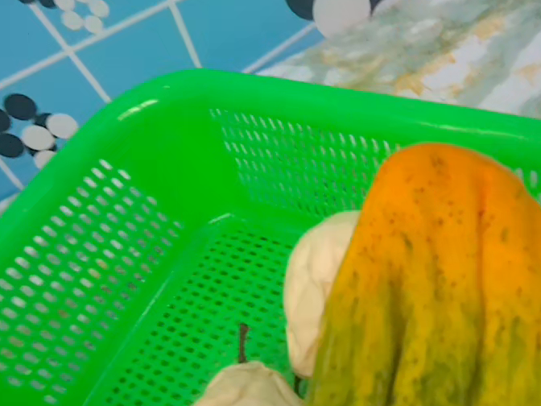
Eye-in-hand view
I want to know how far the spot at pixel column 497, row 275 is from the spot at pixel column 441, row 350. Answer in inches. Reply in plain English.
Close to 0.7 inches.
Depth to the spot at pixel column 216, row 152, please. Answer in inches. Reply in plain English.
15.5 inches from the camera.
Camera-to-spot at pixel column 497, row 346 range, in inches? Reply in plain English.
Close to 3.1 inches.
the spot at pixel column 497, row 275 vs the spot at pixel column 536, row 42, which is further away
Reply in plain English.
The spot at pixel column 536, row 42 is further.
What's the z-distance of the spot at pixel column 316, row 378 from the camera, in inches? Reply in plain English.
It's 3.2 inches away.
What's the range from the camera to the spot at pixel column 83, row 312, in inches? Reply in plain English.
I'd estimate 14.5 inches.
Distance between the spot at pixel column 497, row 346 and the spot at pixel column 536, row 42 please
Answer in inches. Reply in plain English.
My estimate is 15.9 inches.
